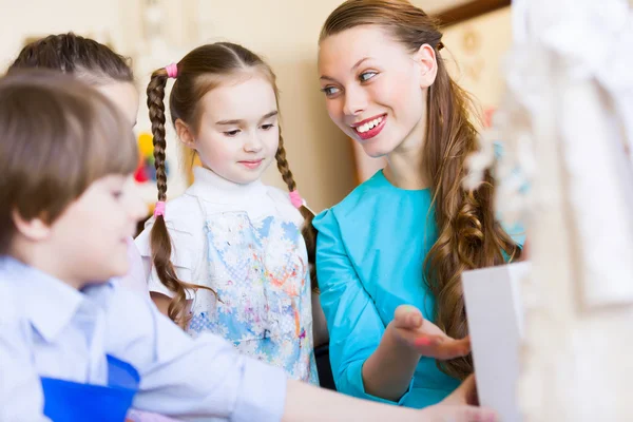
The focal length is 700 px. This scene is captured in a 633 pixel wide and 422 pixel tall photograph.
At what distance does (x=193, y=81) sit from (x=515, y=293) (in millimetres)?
1017

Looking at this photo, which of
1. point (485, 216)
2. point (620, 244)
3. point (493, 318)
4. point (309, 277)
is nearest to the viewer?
point (620, 244)

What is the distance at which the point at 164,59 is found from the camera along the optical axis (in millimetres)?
2816

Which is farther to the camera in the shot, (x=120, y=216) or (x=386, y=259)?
(x=386, y=259)

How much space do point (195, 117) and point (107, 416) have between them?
85cm

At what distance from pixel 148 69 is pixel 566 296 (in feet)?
8.05

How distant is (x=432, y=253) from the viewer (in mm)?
1300

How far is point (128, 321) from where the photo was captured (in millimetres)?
888

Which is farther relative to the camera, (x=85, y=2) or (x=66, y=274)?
(x=85, y=2)

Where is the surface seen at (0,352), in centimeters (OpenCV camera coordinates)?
(-34, 15, 75)

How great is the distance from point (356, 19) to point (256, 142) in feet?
1.08

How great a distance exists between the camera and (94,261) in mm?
809

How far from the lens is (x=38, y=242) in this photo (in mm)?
802

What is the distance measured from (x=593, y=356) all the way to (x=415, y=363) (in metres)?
0.56

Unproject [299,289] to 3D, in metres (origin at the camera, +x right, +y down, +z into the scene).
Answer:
(-0.04, 0.17, 1.51)

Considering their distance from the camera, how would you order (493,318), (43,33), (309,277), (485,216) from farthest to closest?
(43,33)
(309,277)
(485,216)
(493,318)

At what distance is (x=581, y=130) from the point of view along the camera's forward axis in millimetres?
571

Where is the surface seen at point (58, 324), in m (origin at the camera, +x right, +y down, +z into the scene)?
(-0.29, 0.13, 0.79)

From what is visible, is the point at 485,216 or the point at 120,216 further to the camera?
the point at 485,216

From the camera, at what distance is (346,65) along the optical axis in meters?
1.39

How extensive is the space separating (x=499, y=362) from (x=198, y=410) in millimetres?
370

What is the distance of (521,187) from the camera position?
648mm

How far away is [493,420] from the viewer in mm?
784
